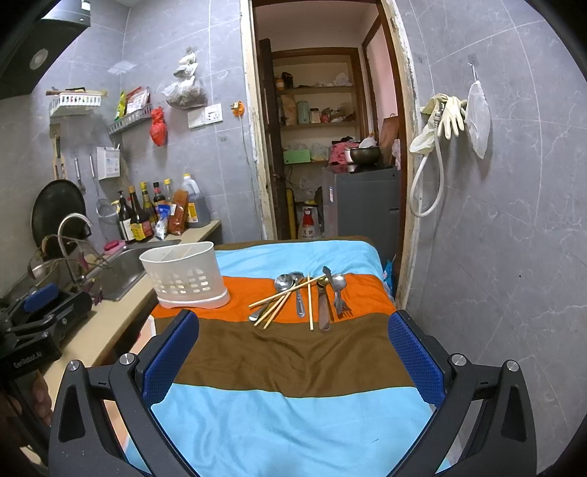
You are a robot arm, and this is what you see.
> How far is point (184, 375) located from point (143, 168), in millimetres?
about 1095 mm
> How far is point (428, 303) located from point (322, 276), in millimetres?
about 915 mm
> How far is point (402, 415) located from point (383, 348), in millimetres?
about 120 mm
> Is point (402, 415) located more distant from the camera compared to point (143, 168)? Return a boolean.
false
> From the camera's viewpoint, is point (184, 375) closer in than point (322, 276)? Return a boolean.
true
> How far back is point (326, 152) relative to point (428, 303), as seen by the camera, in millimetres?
about 1008 mm
